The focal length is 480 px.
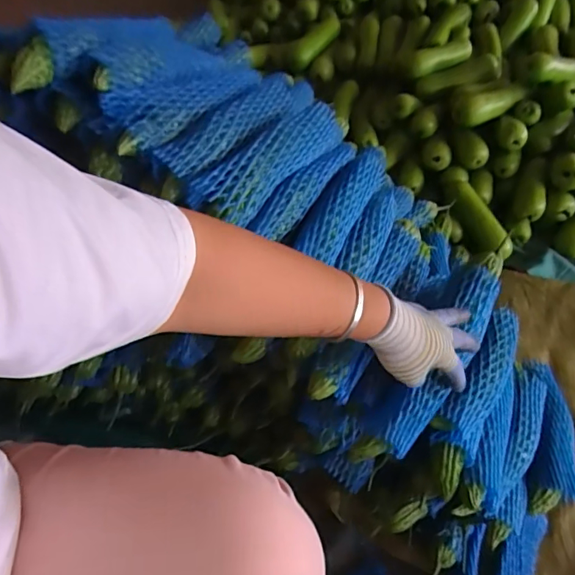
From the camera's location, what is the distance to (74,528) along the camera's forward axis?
0.316 m

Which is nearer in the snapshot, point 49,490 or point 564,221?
point 49,490

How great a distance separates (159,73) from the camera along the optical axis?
0.536 metres

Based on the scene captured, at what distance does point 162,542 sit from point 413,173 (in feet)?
3.284

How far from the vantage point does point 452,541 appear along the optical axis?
25.75 inches

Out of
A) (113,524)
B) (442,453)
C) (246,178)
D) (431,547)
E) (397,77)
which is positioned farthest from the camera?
(397,77)

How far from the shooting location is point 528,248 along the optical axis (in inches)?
43.34

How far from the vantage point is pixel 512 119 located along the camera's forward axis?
1070 millimetres

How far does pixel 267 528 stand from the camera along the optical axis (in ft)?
0.965

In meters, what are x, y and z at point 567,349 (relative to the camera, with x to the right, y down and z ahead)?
(0.531, 0.118, 0.903)

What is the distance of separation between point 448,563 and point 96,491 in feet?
1.704

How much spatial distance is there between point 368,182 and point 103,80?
1.026 feet

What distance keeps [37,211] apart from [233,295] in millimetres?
160

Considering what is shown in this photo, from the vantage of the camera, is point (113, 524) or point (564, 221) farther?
point (564, 221)

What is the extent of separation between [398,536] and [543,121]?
0.947m

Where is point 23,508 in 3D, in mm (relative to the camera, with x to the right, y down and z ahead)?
(-187, 156, 335)

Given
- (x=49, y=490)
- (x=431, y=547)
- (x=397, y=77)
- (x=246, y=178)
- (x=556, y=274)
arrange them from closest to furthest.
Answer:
(x=49, y=490)
(x=246, y=178)
(x=431, y=547)
(x=556, y=274)
(x=397, y=77)

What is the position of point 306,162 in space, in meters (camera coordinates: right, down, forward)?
(0.021, -0.142, 0.542)

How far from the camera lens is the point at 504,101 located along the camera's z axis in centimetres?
108.3

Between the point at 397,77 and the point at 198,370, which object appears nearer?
the point at 198,370

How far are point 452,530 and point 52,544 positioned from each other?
0.547 metres

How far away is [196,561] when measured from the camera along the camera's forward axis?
28.6 centimetres

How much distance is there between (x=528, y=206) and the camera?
3.434 feet
